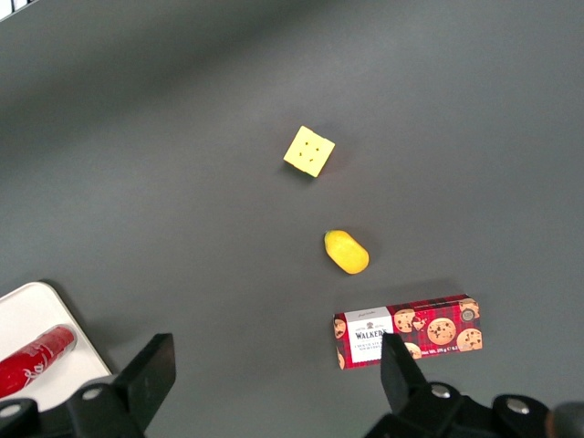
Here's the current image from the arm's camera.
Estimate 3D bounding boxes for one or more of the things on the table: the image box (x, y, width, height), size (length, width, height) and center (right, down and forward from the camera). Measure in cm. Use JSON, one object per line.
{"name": "yellow mango", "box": [324, 230, 46, 45], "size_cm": [8.0, 4.7, 5.0], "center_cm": [8.7, 5.0, 57.9]}

